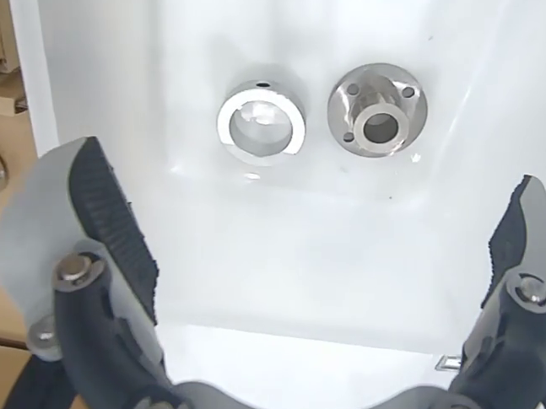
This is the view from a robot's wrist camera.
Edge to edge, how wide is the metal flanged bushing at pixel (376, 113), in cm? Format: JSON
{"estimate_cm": 5.4}

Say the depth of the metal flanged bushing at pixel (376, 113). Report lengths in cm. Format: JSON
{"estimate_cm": 21.0}

